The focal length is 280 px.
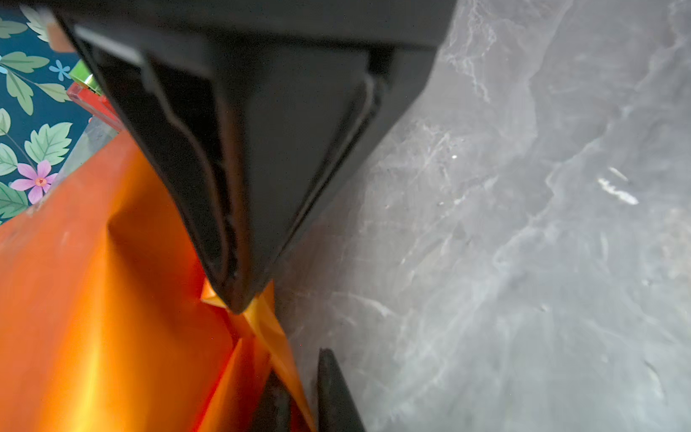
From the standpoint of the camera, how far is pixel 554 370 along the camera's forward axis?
96 millimetres

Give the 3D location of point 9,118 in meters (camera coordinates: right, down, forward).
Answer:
(-0.489, -0.133, 0.344)

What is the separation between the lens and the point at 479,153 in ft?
0.436

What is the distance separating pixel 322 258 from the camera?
141mm

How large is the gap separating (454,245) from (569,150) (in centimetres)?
5.4

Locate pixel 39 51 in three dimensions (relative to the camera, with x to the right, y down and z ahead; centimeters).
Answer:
(-48.0, -24.3, 37.5)

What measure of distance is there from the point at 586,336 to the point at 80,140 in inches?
22.97

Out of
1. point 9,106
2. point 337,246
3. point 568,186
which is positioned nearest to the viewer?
point 568,186

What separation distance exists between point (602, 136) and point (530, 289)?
0.200 feet

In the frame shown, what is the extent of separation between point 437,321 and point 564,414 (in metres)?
0.038

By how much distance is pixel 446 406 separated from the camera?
102 millimetres

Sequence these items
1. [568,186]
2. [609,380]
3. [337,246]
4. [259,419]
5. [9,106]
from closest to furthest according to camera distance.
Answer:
[259,419]
[609,380]
[568,186]
[337,246]
[9,106]

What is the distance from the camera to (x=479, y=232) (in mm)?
120

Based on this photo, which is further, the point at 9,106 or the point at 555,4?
the point at 9,106

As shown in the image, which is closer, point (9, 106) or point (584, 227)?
point (584, 227)

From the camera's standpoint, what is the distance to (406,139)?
0.151 m

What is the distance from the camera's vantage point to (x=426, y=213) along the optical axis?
0.131 m

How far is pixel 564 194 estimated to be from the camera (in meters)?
0.115

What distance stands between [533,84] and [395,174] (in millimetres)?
69

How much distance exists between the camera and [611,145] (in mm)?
116

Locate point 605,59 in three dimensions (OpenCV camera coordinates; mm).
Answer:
(104, -60, 130)

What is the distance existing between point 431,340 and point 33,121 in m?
0.597

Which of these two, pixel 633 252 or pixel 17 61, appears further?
pixel 17 61
